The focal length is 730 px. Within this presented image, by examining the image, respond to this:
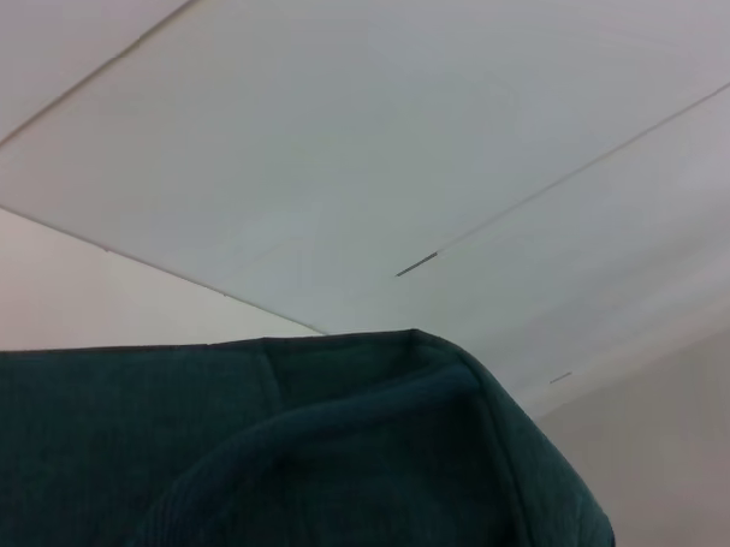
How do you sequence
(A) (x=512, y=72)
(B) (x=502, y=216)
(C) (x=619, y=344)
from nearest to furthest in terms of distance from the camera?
(A) (x=512, y=72) → (B) (x=502, y=216) → (C) (x=619, y=344)

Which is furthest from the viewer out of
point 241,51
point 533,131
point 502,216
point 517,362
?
point 517,362

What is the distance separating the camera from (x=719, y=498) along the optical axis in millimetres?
1430

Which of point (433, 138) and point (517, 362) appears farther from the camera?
point (517, 362)

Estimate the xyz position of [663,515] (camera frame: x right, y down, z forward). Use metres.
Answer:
(0.587, 0.477, 1.459)

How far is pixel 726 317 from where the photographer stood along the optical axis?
143.0 centimetres

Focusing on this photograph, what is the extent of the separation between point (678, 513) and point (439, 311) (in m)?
0.945

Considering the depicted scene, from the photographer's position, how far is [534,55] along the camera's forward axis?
45.2 centimetres

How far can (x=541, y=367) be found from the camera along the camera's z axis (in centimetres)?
119.4

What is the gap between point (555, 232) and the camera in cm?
71.3

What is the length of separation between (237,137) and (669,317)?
1.009m

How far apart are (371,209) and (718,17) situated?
0.265 meters

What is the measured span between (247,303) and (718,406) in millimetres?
1212

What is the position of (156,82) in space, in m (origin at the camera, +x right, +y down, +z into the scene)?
(-0.102, -0.094, 0.361)

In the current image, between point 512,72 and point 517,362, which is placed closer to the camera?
point 512,72

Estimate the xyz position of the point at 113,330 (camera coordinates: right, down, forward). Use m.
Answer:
(-0.150, 0.034, 0.439)

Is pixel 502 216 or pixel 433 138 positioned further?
pixel 502 216

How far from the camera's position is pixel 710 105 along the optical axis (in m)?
0.594

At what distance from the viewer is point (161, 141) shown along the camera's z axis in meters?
0.399

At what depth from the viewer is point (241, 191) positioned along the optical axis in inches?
18.37

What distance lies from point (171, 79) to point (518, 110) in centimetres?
24.2

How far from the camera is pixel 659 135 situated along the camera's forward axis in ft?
2.003

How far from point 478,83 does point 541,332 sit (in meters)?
0.614
